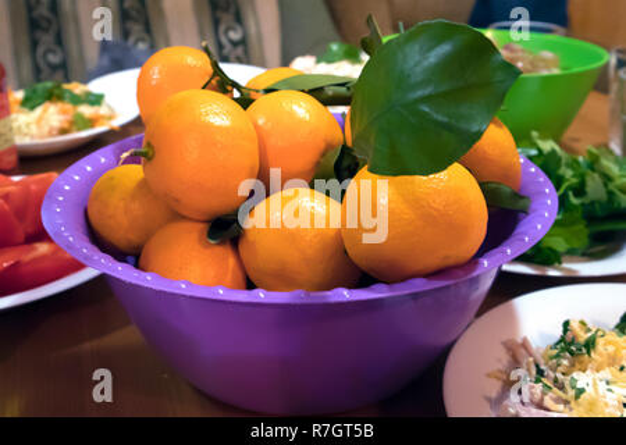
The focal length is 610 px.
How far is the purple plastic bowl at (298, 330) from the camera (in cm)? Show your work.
Edge pixels: (45, 198), (551, 227)
Physical size ≈ 35.0 cm
Size in pixels = √((551 - 45)² + (227 - 198)²) = 507 px
Distance = focal length × physical size / size in pixels = 610 × 35.0 / 507 = 42.1 cm
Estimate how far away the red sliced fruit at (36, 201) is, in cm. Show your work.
Edge pixels: (36, 174), (41, 237)
Physical size ≈ 7.2 cm
Size in pixels = √((41 - 36)² + (237 - 174)²) = 63 px
Distance = focal length × physical size / size in pixels = 610 × 7.2 / 63 = 69.7 cm
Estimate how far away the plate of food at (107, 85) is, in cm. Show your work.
Edge pixels: (16, 145), (136, 88)
Physical size ≈ 23.1 cm
Size in pixels = √((136 - 16)² + (145 - 88)²) = 133 px
Distance = focal length × physical size / size in pixels = 610 × 23.1 / 133 = 105.9 cm
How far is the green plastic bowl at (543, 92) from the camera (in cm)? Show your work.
Edge pixels: (480, 29), (560, 138)
Physical size ≈ 21.0 cm
Size in pixels = √((560 - 480)² + (138 - 29)²) = 135 px
Distance = focal length × physical size / size in pixels = 610 × 21.0 / 135 = 94.9 cm
